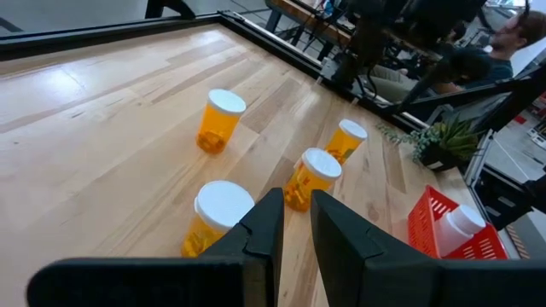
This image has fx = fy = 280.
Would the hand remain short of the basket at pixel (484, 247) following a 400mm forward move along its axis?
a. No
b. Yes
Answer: a
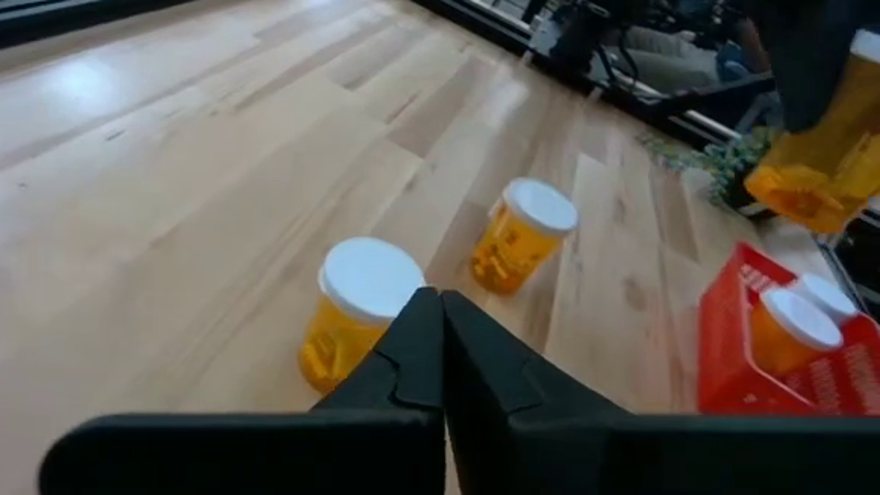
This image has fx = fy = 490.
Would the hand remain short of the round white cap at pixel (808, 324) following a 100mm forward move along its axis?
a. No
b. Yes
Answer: b
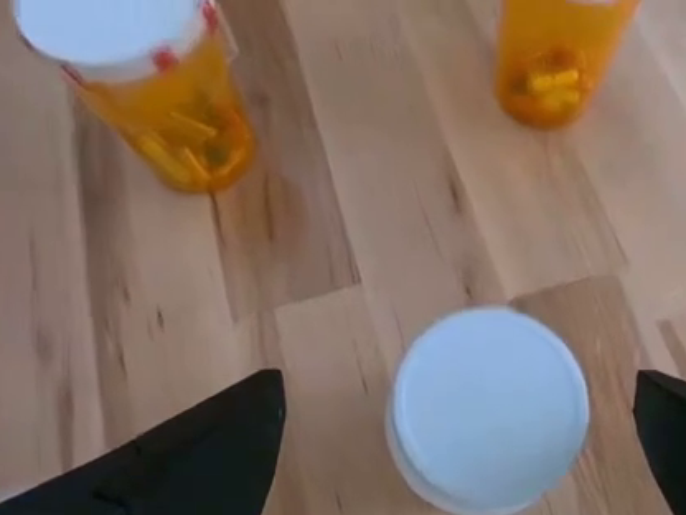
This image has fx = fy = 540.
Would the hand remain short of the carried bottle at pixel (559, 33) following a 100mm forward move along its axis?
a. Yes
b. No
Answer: b
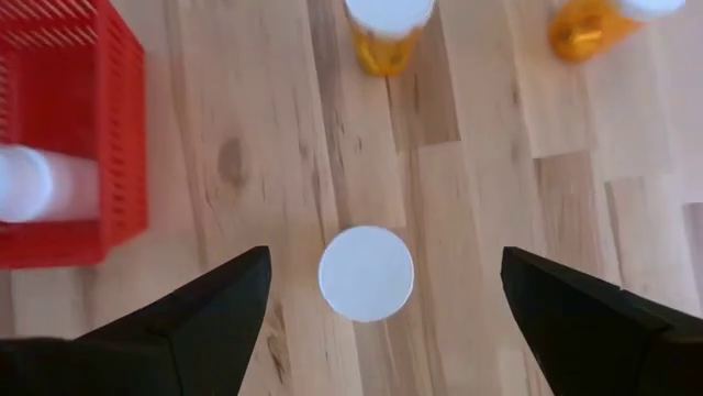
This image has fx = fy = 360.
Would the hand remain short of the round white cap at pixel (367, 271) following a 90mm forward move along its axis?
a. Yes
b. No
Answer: b
